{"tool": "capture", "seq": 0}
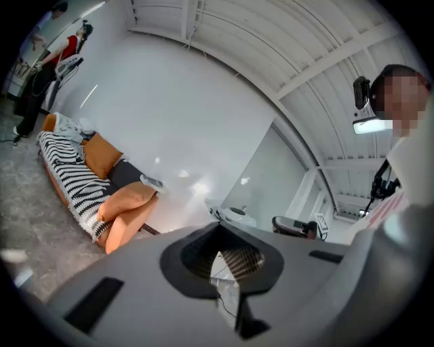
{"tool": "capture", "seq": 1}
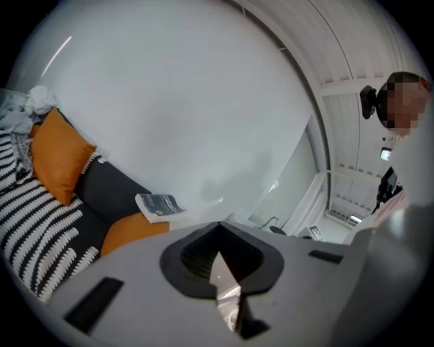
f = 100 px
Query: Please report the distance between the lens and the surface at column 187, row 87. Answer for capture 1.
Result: 0.46 meters
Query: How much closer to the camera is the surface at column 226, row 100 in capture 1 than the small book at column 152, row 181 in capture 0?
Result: 0.28 meters
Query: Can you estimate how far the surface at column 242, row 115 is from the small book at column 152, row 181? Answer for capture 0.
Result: 1.27 meters
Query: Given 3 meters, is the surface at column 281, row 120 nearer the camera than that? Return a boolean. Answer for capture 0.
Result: true
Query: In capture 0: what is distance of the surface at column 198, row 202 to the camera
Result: 1.09 meters
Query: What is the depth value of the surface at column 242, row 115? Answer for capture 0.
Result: 1.20 meters
